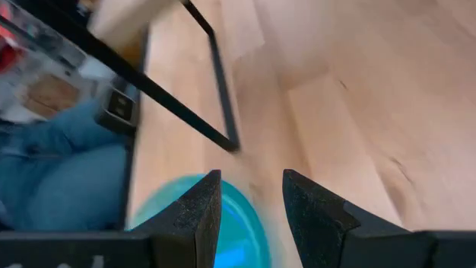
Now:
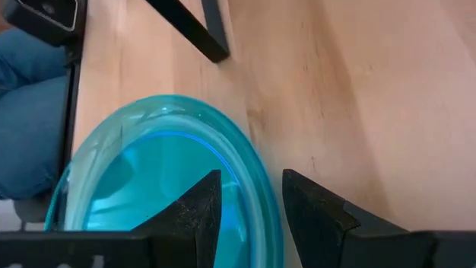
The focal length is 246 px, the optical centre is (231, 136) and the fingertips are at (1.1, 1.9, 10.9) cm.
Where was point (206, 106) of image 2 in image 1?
[225, 182]
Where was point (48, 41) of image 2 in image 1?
[115, 131]
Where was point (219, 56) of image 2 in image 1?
[232, 149]
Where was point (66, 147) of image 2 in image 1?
[125, 208]
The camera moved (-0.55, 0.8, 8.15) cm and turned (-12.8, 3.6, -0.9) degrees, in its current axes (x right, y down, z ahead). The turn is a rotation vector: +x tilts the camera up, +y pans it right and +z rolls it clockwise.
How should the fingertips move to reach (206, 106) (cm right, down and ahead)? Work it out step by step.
Match in image 1: (225, 182)
Lens distortion: small
Corrected for the turn = (225, 182) rotated by (12.8, -3.6, 0.9) degrees = (209, 126)
Disparity in y = 126 - 106 = 20 px
Pixels from centre = 126 - 136 = -10 px
Depth = (focal length × move down - pixels from centre × move ahead) / disparity = (246 × 0.8 - (-10) × 8.15) / 20 = (196.8 - (-81.5)) / 20 = 278.3 / 20 = 13.9 cm
Right of the camera = (x - centre x) × depth / focal length = (206 - 231) × 13.9 / 246 = -1.4 cm
Down from the camera = (y - centre y) × depth / focal length = (106 - 136) × 13.9 / 246 = -1.7 cm
From the fingertips = (right, down, depth) - fingertips = (-1.4, -1.7, 13.9) - (1.1, 1.9, 10.9) = (-2.5, -3.6, 3.0) cm
Between the fingers? no
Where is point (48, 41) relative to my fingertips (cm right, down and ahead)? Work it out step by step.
Match in image 1: (115, 131)
Lens distortion: small
Corrected for the turn = (115, 131) rotated by (12.8, -3.6, 0.9) degrees = (92, 72)
Disparity in x = 92 - 48 = 44 px
Pixels from centre = 92 - 231 = -139 px
Depth = (focal length × move right - pixels from centre × move ahead) / disparity = (246 × (-0.55) - (-139) × 8.15) / 44 = (-135.3 - (-1132.85)) / 44 = 997.55 / 44 = 22.7 cm
Right of the camera ≈ -17.2 cm
Down from the camera ≈ -8.8 cm
From the fingertips = (right, down, depth) - fingertips = (-17.2, -8.8, 22.7) - (1.1, 1.9, 10.9) = (-18.3, -10.7, 11.8) cm
Between the fingers? no
